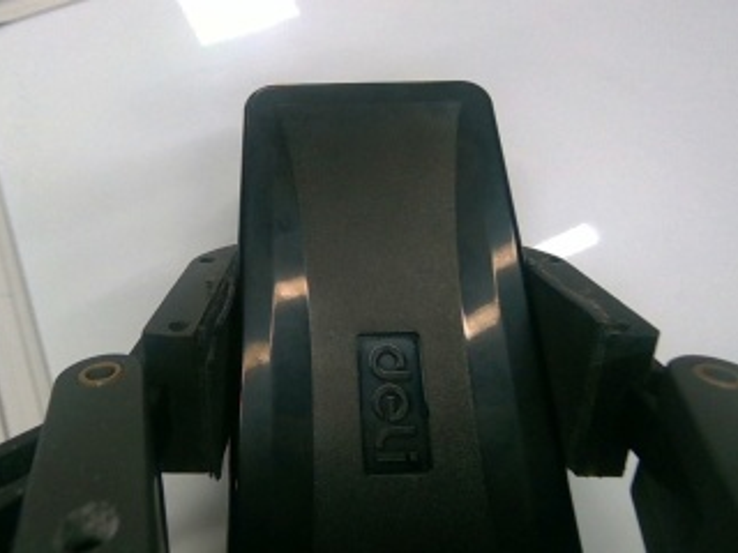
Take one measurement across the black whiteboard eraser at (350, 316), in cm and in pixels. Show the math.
Physical size ≈ 4.6 cm
Endpoints: (243, 316), (526, 316)
Apparent size = 526 - 243 = 283 px
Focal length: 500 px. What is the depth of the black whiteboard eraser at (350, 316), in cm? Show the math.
Distance = focal length * physical size / apparent size = 500 * 4.6 / 283 = 8.1 cm
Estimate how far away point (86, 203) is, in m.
0.13
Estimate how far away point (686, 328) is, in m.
0.12
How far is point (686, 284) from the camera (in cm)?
11.9
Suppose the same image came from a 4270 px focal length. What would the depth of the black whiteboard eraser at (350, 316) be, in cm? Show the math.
Distance = focal length * physical size / apparent size = 4270 * 4.6 / 283 = 69.4 cm
